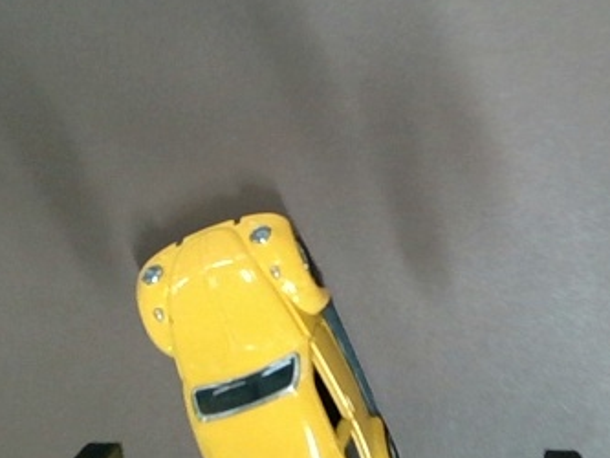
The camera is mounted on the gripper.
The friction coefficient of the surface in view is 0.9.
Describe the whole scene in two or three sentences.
A shiny yellow toy car with rounded fenders sits on a plain grey surface, cut off by the bottom edge of the photo. Soft dark shadows fall across the surface above it. Small black tips show at the bottom edge on both sides, probably parts of the gripper.
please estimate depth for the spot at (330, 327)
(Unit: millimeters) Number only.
206
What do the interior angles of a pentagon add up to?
540 degrees
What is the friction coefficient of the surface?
The friction coefficient of the surface is 0.9.
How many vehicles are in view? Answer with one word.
One
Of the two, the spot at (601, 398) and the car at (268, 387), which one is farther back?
spot at (601, 398)
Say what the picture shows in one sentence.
The picture shows a yellow toy car seen from above on a grey surface.
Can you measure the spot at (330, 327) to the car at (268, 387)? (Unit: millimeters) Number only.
35
